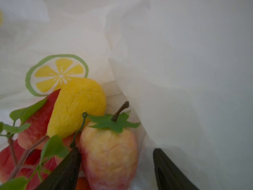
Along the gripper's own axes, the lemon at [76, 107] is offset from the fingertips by 3.4 centimetres left, 3.4 centimetres up and 1.7 centimetres forward.
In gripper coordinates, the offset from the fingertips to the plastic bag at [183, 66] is 7.4 centimetres right, 6.0 centimetres up and 5.2 centimetres forward.
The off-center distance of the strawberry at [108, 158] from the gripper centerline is 0.5 centimetres left.
